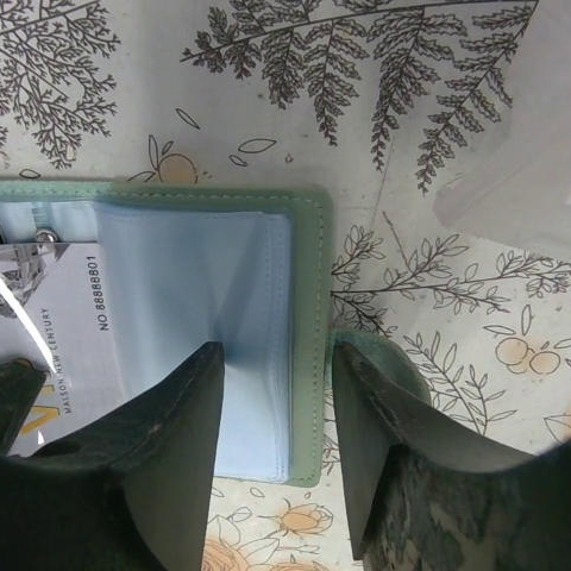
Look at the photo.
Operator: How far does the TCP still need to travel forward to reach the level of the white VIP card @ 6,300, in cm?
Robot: About 1 cm.
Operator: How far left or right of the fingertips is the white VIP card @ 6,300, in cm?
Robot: 8 cm to the left.
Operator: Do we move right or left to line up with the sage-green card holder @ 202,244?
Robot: Left.
